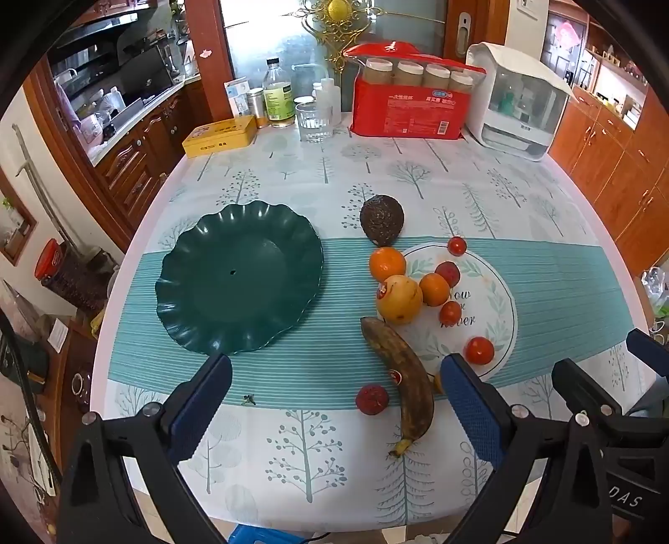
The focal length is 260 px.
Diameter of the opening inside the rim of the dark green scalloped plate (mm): 224 millimeters
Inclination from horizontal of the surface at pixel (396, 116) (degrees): 82 degrees
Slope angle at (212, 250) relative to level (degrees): 4 degrees
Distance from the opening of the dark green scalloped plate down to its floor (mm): 18 millimeters
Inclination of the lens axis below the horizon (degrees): 57 degrees
